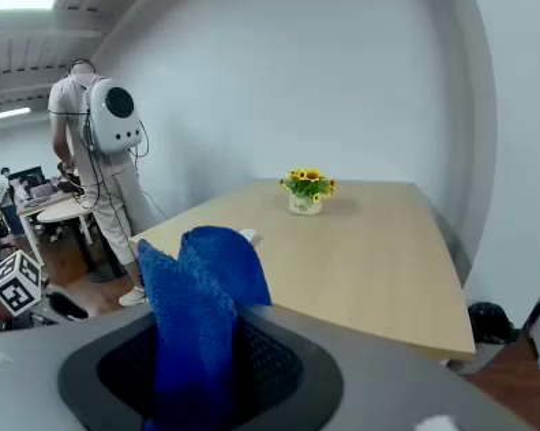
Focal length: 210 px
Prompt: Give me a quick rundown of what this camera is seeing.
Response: A blue cloth sits in a dark holder in the foreground, with a light wood table behind it holding a small pot of yellow flowers. On the left, someone in light clothing wears a white backpack-like device with cables hanging off it. Further back on the left there's more of the room, with a desk and some equipment.

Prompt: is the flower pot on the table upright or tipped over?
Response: It's standing upright.

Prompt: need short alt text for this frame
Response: Blue cloth in front of a table with potted flowers

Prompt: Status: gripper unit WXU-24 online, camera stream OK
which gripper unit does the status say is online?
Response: WXU-24

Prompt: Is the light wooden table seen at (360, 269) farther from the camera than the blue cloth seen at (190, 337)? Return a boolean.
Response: true

